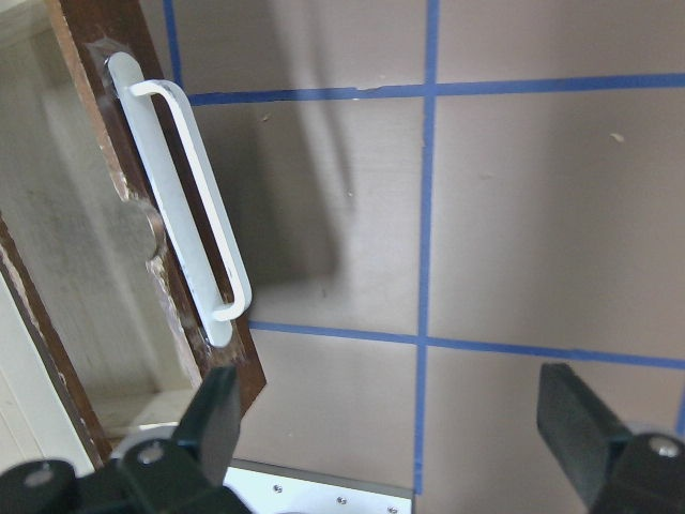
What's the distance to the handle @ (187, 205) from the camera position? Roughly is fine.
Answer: It's 32 centimeters away.
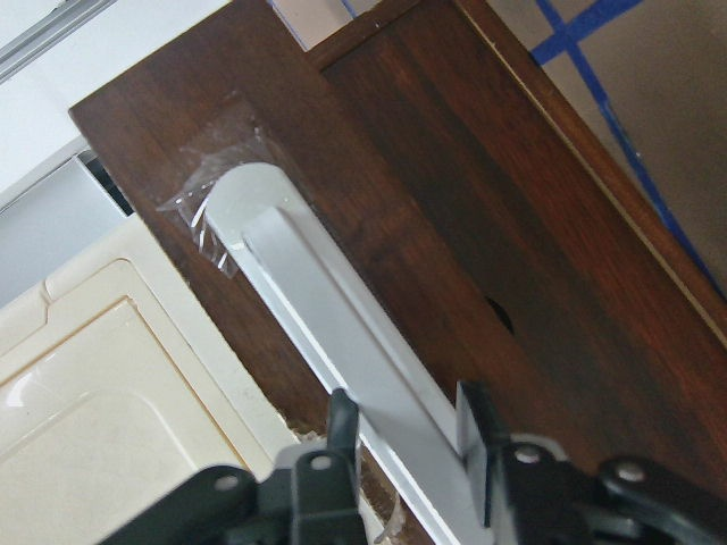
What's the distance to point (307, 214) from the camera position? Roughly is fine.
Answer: It's 16 centimeters away.
